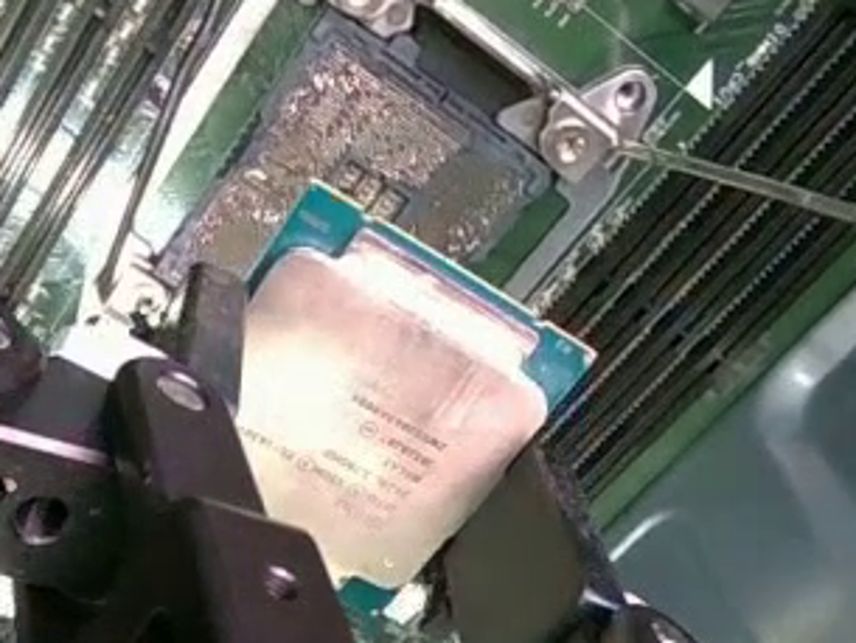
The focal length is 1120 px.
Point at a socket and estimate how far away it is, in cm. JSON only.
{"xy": [371, 113], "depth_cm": 19.8}
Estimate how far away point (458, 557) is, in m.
0.156
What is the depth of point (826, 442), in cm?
21.2
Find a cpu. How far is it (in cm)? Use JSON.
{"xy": [408, 416], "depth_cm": 14.8}
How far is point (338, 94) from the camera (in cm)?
19.6
